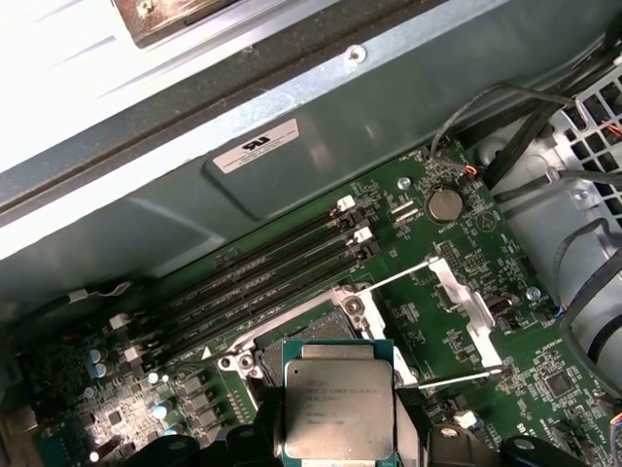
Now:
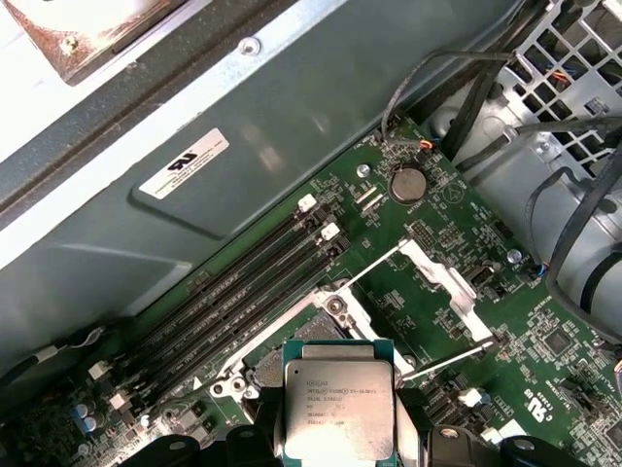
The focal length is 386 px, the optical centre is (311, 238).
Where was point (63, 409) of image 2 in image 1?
[76, 351]
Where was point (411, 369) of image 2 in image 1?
[413, 380]
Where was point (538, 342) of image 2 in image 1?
[540, 381]
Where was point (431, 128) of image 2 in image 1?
[476, 155]
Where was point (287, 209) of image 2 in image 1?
[324, 206]
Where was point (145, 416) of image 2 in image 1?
[152, 374]
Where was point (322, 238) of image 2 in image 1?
[353, 240]
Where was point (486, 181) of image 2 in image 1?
[519, 216]
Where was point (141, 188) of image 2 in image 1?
[214, 160]
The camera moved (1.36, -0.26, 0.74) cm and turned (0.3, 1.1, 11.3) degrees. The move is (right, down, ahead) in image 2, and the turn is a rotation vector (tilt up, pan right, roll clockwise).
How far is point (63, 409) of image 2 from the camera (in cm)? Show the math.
Same point in image 1: (76, 351)
Lens distortion: small
Without the rotation = (76, 351) rotated by (-0.3, -1.1, -11.3) degrees = (93, 400)
Parallax in x = 93 − 63 = 30 px
Pixels from centre = 93 − 311 = -218 px
Depth = (focal length × move right − pixels from centre × move ahead) / parallax = (386 × 1.36 − (-218) × 0.74) / 30 = (524.96 − (-161.32)) / 30 = 686.28 / 30 = 22.9 cm
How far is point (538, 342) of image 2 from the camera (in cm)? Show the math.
Same point in image 1: (540, 381)
Lens distortion: small
Without the rotation = (540, 381) rotated by (-0.3, -1.1, -11.3) degrees = (554, 335)
Parallax in x = 554 − 538 = 16 px
Pixels from centre = 554 − 311 = 243 px
Depth = (focal length × move right − pixels from centre × move ahead) / parallax = (386 × 1.36 − 243 × 0.74) / 16 = (524.96 − 179.82) / 16 = 345.14 / 16 = 21.6 cm
